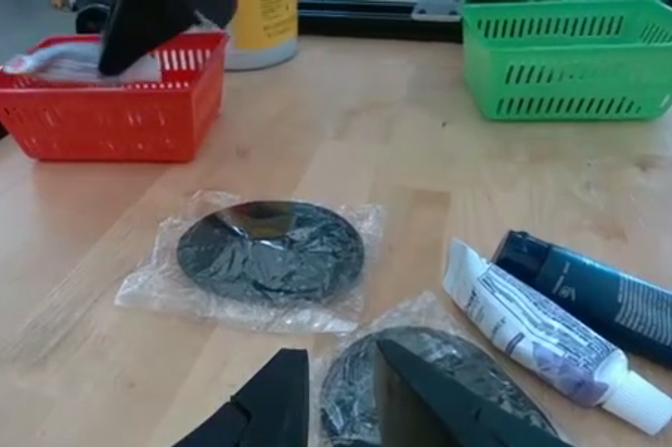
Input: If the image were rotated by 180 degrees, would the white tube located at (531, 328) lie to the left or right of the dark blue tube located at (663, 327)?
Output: right
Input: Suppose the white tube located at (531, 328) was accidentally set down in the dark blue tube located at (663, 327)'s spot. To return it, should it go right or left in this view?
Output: left
